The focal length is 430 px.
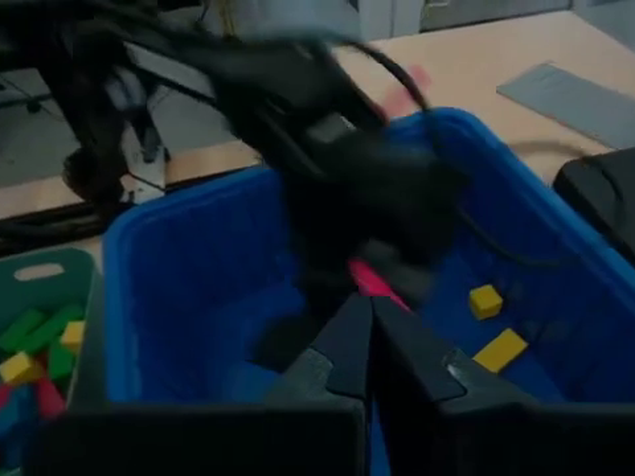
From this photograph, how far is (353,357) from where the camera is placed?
0.233ft

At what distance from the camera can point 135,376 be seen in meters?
0.377

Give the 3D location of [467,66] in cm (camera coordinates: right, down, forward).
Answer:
(34.6, -39.4, 97.2)

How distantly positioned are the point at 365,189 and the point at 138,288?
29.7 cm

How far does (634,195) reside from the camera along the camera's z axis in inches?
24.71

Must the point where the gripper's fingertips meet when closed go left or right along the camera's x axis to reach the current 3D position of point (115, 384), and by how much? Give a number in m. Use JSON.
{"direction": "left", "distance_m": 0.185}

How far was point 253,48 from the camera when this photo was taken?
0.305 meters

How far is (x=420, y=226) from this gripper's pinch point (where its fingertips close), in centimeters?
16.8

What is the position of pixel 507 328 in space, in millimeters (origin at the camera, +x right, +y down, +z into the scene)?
(241, 115, 535)

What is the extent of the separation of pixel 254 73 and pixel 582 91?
2.881ft

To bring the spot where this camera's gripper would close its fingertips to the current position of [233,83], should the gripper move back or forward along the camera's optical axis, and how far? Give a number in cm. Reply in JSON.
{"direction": "forward", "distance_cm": 17.0}

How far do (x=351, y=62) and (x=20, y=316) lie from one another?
32.54 inches

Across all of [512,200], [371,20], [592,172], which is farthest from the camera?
[371,20]

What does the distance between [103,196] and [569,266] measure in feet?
2.062

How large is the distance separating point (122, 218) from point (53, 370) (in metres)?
0.230

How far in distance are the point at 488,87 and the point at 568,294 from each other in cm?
64.2

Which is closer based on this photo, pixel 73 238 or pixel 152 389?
pixel 152 389

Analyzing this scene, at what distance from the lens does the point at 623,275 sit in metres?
0.346

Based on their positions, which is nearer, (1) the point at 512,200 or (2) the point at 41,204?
(1) the point at 512,200

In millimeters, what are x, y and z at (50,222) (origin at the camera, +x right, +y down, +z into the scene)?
(-458, -26, 745)

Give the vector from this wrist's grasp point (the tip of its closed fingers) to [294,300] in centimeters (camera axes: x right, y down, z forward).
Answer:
(-4.6, 6.8, 48.9)

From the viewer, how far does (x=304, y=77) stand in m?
0.281

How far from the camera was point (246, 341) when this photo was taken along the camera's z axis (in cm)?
56.4

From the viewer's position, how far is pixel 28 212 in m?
0.767

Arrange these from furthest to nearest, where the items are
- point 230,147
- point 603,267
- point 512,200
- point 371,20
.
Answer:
point 371,20, point 230,147, point 512,200, point 603,267

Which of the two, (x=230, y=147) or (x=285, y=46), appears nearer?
(x=285, y=46)

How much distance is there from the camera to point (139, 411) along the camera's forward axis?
0.036m
